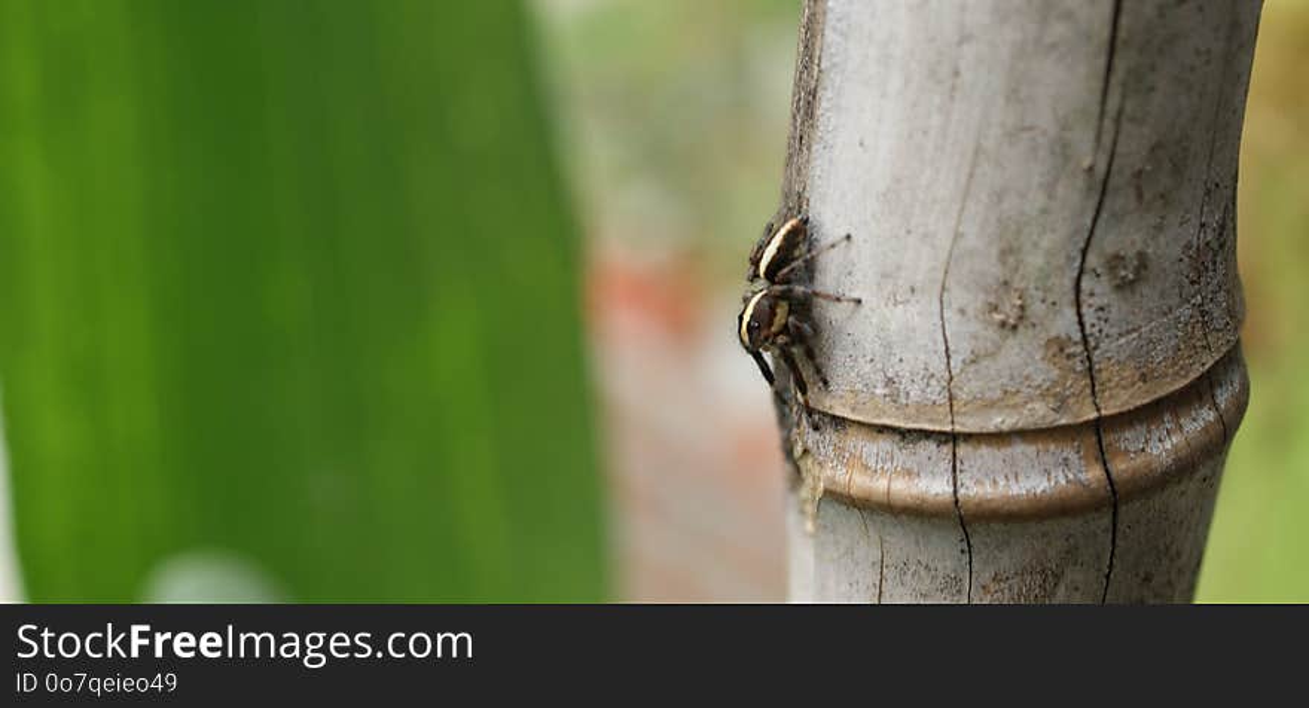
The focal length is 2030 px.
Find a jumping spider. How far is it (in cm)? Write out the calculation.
Location: (784, 304)
Edges: (787, 220), (805, 409)
Size in the image = sqrt((805 - 787)^2 + (409 - 220)^2) = 190 px
Physical size ≈ 1.2 cm
Depth = focal length * physical size / size in the image = 2030 * 1.2 / 190 = 12.8 cm
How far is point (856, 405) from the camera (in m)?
0.127
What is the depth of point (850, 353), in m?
0.128
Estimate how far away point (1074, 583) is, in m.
0.129
